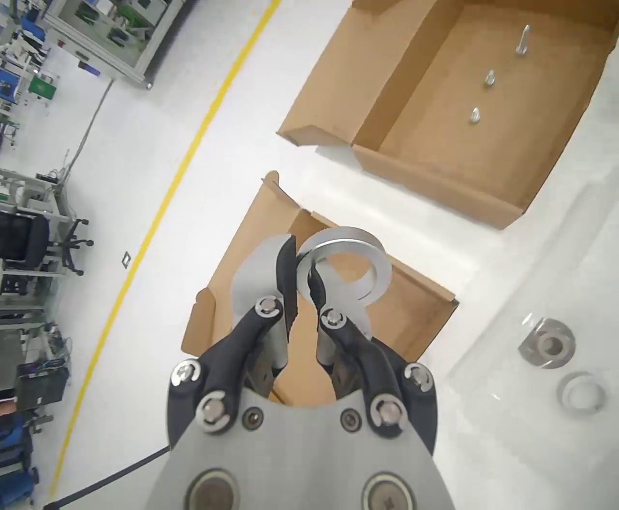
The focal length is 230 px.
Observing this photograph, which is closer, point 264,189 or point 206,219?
point 264,189

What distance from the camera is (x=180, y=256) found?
170.8cm

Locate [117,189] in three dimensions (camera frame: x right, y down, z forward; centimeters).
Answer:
(-189.8, -71.3, 229.4)

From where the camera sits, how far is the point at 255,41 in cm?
158.6

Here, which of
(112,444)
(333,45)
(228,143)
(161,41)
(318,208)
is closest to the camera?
(318,208)

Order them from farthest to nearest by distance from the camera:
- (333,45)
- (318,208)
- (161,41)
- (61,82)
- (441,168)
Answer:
(61,82) > (161,41) > (333,45) > (318,208) > (441,168)

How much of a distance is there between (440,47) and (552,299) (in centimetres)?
39.0

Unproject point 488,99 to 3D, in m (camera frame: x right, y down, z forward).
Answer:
(0.254, -0.218, 0.294)

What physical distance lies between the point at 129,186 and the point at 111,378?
1785mm

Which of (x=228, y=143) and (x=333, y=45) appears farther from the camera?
(x=228, y=143)

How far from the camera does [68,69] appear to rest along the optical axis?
11.851 ft

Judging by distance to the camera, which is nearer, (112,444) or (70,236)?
(112,444)

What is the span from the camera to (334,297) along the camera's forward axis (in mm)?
100

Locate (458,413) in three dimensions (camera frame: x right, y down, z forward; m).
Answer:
(0.194, 0.191, 0.272)

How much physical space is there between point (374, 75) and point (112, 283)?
8.757 ft

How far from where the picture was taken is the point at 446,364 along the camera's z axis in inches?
11.21

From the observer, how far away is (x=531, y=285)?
25.4 centimetres

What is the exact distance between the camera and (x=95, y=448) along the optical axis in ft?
6.493

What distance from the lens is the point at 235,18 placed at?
1728 mm

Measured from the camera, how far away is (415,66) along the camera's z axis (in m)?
0.318

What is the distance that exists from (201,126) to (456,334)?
209.4 centimetres

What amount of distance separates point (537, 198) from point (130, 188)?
2.803 m

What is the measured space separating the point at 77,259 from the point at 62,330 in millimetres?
879
